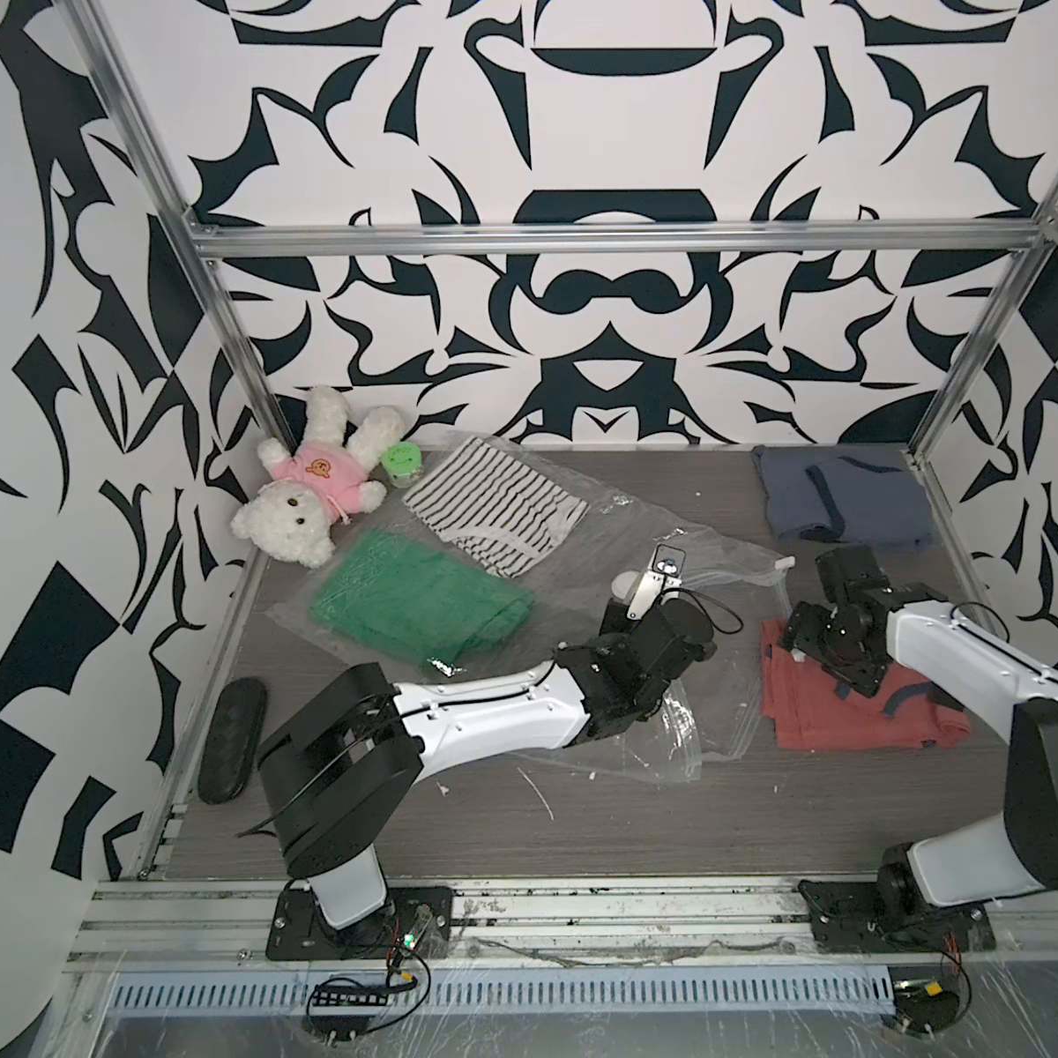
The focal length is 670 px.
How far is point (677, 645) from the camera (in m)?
0.620
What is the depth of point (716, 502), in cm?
113.5
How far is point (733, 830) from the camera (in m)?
0.822
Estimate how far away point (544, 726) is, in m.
0.555
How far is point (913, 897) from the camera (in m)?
0.661
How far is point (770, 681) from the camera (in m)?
0.914
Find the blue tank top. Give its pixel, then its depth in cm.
(823, 492), 114.7 cm
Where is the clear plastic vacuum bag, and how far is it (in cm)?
(499, 560), 105.2 cm
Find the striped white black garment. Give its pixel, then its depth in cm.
(511, 517), 111.6 cm
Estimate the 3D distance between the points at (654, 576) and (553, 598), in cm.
32.7
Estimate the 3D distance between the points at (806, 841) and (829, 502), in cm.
54.7
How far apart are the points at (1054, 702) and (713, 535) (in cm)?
60.4
